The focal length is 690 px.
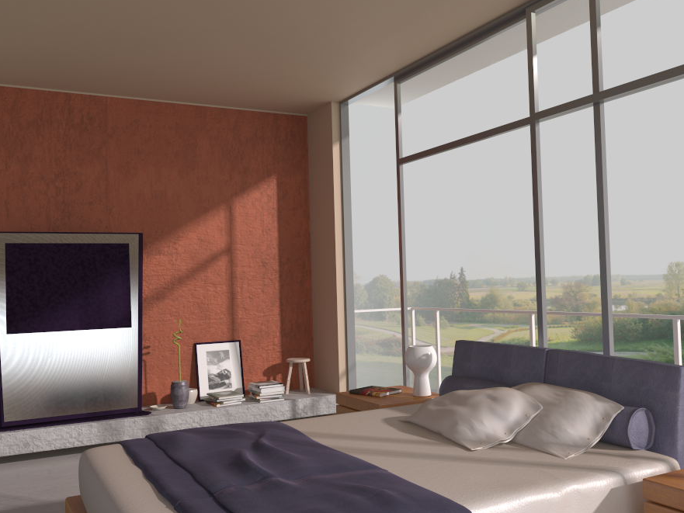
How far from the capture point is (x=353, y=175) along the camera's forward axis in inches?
949

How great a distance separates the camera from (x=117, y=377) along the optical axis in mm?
5884

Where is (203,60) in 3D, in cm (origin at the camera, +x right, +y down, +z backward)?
(-110, -156, -550)

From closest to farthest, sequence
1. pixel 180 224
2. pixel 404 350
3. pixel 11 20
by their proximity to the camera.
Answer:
pixel 11 20 < pixel 404 350 < pixel 180 224

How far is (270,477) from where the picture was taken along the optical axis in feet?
8.62

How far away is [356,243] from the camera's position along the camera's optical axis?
78.7 ft

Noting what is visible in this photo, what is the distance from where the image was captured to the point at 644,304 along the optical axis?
21931mm

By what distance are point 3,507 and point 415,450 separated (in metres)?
2.85

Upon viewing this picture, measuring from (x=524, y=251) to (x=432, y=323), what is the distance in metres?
3.90

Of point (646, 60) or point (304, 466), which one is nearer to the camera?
point (304, 466)

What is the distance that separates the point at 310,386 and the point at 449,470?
14.7ft

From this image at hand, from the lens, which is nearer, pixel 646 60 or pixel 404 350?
pixel 404 350

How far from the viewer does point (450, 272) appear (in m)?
23.3

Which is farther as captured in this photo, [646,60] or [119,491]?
[646,60]

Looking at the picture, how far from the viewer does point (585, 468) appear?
9.16 feet

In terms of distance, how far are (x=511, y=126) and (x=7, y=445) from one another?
4485 mm

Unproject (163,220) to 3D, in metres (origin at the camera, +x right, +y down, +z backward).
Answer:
(-1.70, -0.35, -6.60)

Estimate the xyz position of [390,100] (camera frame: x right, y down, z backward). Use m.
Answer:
(0.49, -1.55, -6.86)

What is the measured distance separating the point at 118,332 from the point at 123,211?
3.89 ft

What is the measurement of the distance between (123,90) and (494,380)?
425 centimetres

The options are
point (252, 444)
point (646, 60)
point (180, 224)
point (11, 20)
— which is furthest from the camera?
point (646, 60)

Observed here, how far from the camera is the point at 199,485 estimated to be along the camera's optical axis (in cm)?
270

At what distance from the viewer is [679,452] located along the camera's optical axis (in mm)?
3016
